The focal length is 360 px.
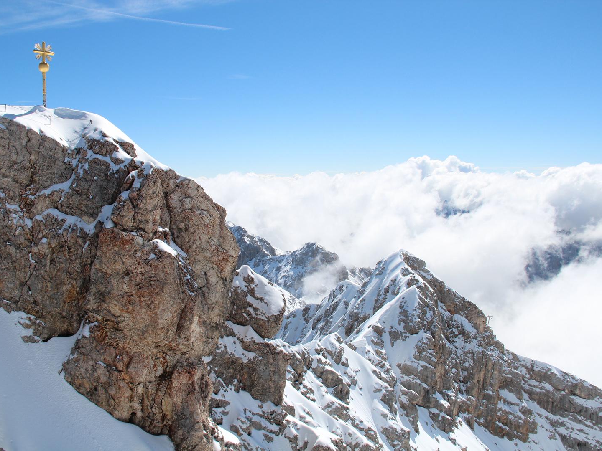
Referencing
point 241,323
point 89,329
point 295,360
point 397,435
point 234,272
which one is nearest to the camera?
point 89,329

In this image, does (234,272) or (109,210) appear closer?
(109,210)

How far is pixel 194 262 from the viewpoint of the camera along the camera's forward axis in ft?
116

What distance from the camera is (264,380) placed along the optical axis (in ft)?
154

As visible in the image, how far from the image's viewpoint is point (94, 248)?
3090 centimetres

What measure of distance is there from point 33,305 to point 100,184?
38.0ft

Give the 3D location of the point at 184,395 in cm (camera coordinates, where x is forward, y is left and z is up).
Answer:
(3053, 1002, -1458)

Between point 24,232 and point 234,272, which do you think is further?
point 234,272

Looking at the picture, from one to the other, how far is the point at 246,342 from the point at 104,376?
21.4 meters

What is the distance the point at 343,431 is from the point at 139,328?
44.8 metres

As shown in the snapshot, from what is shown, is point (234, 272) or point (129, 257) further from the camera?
point (234, 272)

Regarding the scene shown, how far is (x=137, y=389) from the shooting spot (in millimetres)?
29058

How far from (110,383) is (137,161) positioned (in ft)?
63.0

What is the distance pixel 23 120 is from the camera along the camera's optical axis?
30457 mm

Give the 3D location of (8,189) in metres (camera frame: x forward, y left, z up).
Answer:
(29.44, 24.67, 3.01)

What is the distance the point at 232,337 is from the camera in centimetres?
4766

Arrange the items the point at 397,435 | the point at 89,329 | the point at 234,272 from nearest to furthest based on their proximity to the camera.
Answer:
the point at 89,329 → the point at 234,272 → the point at 397,435

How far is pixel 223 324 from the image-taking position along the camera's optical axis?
124 feet

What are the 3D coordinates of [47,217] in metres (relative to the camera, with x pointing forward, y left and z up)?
(30.42, 21.98, 0.67)

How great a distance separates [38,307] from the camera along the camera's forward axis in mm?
29357

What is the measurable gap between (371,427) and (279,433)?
3624 cm

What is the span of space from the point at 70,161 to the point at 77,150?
1232mm

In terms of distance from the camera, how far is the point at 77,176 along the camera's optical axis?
104 ft
